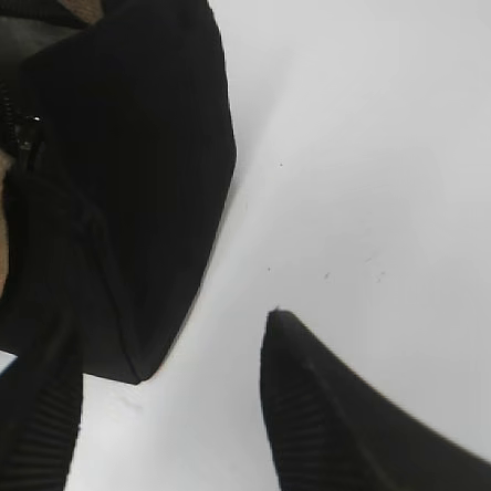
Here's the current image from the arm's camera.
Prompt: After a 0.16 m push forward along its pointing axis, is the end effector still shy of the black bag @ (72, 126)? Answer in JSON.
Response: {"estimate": false}

